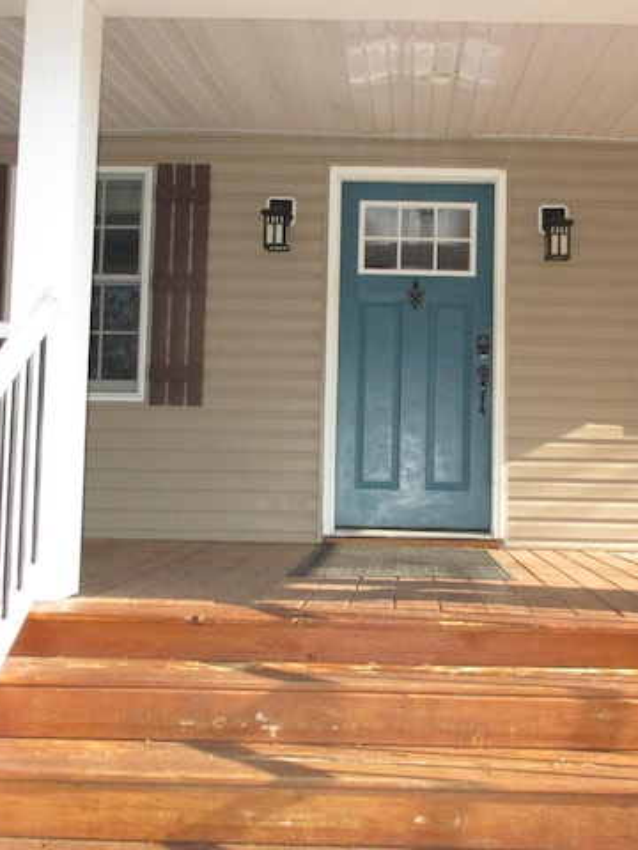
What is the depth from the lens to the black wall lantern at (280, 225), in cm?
453.5
